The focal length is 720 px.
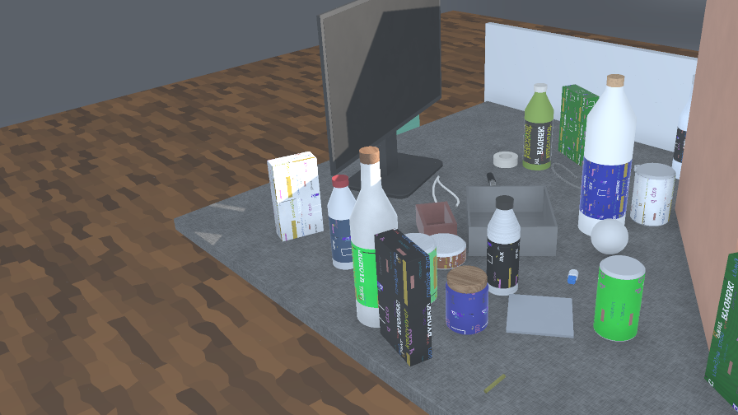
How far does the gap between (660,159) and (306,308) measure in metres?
0.97

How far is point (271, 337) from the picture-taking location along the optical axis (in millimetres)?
2635

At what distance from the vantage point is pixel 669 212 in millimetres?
1418

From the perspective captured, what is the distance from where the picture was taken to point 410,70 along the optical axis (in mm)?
1675

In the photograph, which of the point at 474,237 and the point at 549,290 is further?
the point at 474,237

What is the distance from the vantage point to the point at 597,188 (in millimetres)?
1355

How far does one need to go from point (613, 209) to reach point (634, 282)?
0.33m

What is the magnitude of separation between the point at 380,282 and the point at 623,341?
386 millimetres

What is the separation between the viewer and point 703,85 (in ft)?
4.14

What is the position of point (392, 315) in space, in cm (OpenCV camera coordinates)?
(3.6, 16.6, 109.9)

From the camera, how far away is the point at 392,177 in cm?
168.1

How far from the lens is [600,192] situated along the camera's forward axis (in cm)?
135.5

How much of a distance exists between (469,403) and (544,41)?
3.966 ft

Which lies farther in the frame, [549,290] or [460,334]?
[549,290]

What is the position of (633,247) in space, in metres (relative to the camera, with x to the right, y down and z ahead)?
(0.503, 0.076, 1.358)

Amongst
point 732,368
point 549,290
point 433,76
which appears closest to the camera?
point 732,368

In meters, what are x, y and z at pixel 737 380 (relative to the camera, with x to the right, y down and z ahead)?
(0.492, 0.231, 0.954)

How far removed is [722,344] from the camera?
973 millimetres

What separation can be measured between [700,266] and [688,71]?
64.2 cm

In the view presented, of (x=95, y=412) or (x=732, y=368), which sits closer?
(x=732, y=368)

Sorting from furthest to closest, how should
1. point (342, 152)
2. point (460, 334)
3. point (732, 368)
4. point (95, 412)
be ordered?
point (95, 412), point (342, 152), point (460, 334), point (732, 368)

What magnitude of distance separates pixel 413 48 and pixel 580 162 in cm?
47.6

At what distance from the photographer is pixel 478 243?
53.14 inches
